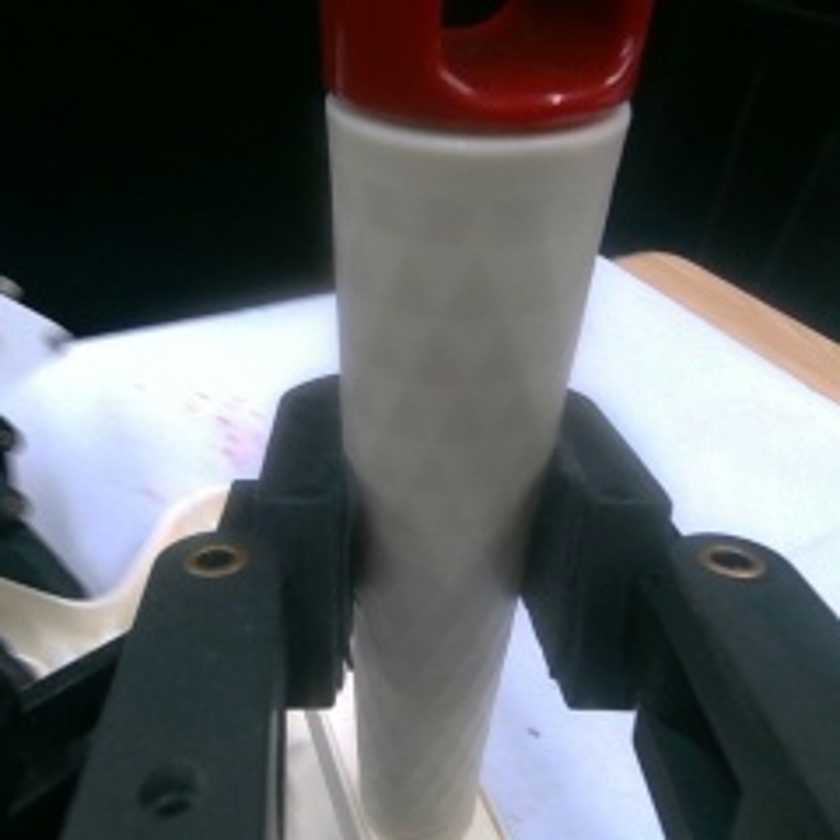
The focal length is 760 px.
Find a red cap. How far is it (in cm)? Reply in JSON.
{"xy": [533, 71], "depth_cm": 6.0}
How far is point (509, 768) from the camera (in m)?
0.239
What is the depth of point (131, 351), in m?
0.409
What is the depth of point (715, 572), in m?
0.070
